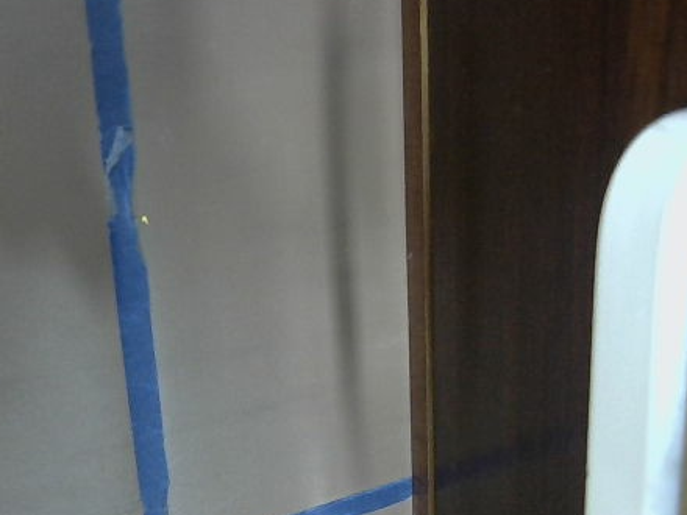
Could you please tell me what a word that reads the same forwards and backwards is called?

It is called a palindrome.

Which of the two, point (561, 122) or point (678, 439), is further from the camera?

Point (561, 122).

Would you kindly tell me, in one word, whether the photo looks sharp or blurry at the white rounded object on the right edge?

Blurry

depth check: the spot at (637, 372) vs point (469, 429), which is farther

Point (469, 429).

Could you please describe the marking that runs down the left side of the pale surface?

A blue stripe of tape

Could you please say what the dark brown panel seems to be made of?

It seems to be made of wood or a wood-look laminate.

